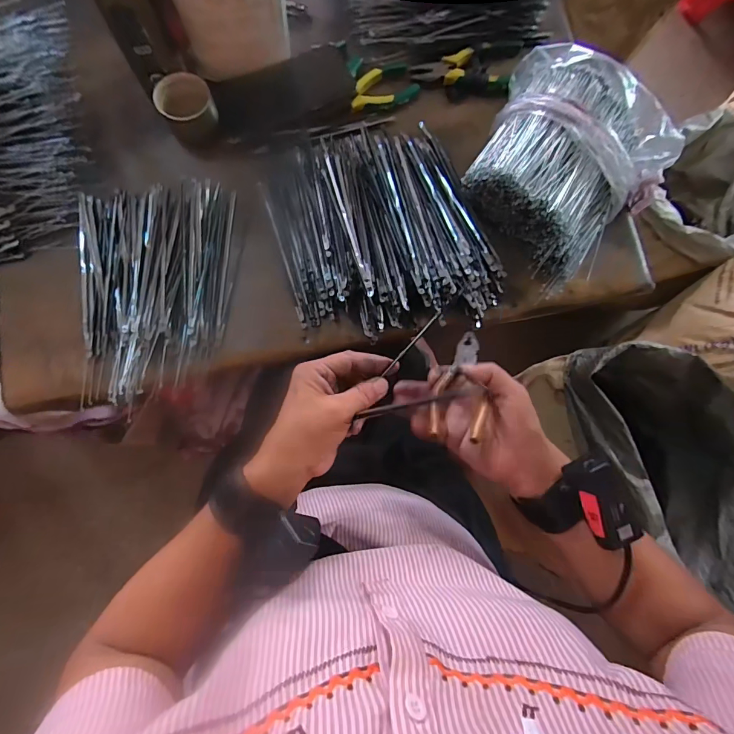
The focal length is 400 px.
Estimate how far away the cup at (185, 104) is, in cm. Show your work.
Edges: (165, 76), (210, 139)
Real size ≈ 9.3 cm
Size in the image = √((210 − 165)² + (139 − 76)²) = 77 px
Distance = focal length × real size ÷ size in the image = 400 × 9.3 ÷ 77 = 48.3 cm
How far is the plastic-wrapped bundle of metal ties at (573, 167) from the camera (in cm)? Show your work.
Edges: (643, 84), (495, 245)
Real size ≈ 25.8 cm
Size in the image = √((643 − 495)² + (245 − 84)²) = 219 px
Distance = focal length × real size ÷ size in the image = 400 × 25.8 ÷ 219 = 47.1 cm
